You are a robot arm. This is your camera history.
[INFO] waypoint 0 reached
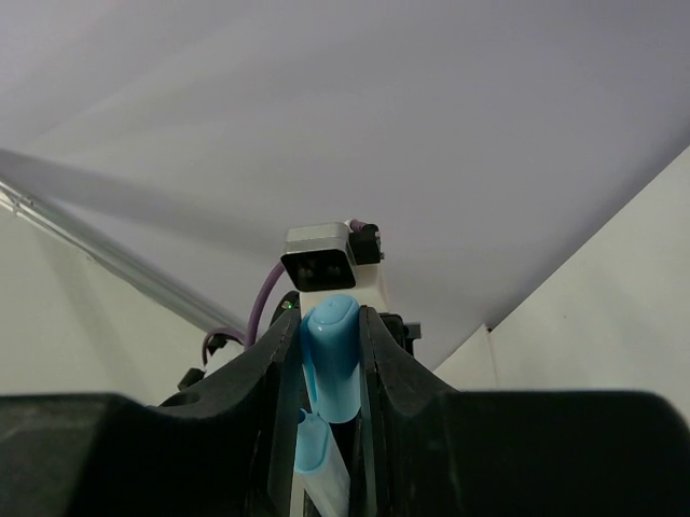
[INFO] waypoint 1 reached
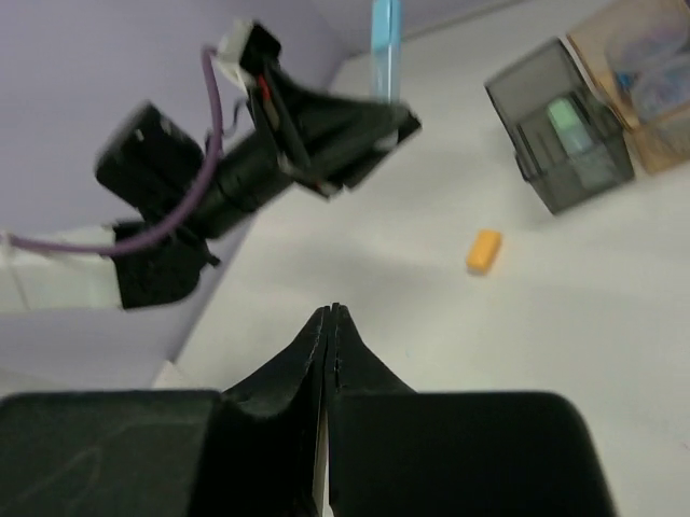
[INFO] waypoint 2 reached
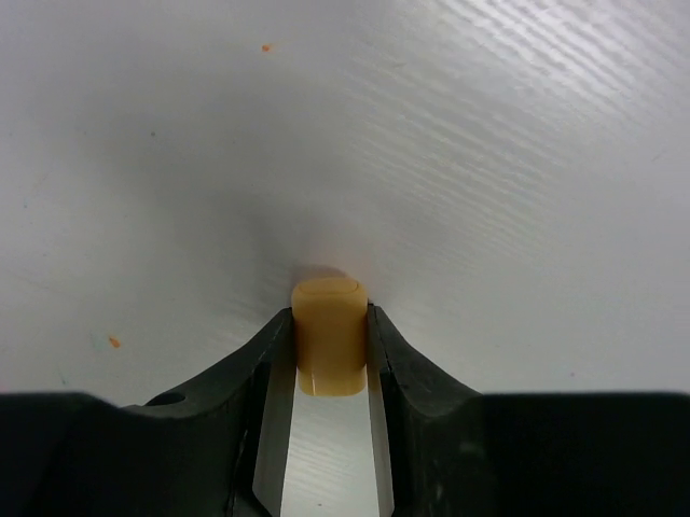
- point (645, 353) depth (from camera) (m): 0.167
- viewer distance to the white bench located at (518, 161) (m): 0.135
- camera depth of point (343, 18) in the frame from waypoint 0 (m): 0.546
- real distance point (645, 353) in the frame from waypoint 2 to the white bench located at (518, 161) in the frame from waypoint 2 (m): 0.099
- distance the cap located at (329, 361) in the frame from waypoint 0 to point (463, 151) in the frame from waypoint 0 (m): 0.526
